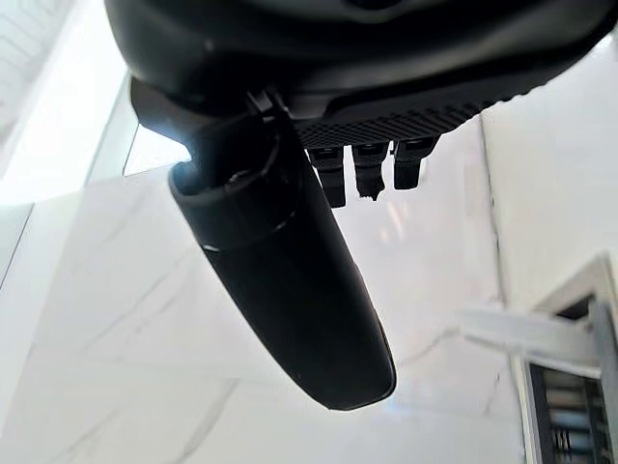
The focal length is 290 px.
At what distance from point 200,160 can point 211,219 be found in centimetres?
1.1

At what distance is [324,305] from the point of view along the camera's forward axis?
0.222 ft

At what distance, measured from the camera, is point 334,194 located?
159mm

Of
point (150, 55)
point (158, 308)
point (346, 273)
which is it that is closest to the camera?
point (150, 55)

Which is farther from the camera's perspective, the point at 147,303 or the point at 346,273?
the point at 147,303

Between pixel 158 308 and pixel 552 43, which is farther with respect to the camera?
pixel 158 308

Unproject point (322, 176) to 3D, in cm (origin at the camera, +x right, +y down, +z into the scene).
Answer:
(0.6, -3.2, 14.0)

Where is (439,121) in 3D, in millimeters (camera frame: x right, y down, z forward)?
(32, -30, 71)

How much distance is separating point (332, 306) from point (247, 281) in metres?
0.021

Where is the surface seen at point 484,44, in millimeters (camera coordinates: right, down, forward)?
(28, -31, 46)

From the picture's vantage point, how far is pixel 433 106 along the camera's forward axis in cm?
6.3

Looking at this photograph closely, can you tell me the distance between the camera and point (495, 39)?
0.045 meters

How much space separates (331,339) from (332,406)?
0.032 metres

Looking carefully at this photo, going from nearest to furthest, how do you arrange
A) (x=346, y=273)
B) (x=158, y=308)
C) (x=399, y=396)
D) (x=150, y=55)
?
(x=150, y=55)
(x=346, y=273)
(x=399, y=396)
(x=158, y=308)

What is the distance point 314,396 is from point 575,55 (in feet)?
0.318

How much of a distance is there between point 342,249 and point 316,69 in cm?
3.8

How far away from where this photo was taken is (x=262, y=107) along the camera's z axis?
5.3 cm

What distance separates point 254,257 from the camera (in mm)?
60

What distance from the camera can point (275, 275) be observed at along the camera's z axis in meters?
0.062

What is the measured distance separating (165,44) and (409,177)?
16.2 cm

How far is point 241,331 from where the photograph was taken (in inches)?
31.24

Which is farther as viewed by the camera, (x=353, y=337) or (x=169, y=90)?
(x=353, y=337)

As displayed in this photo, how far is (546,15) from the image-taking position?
0.138 ft
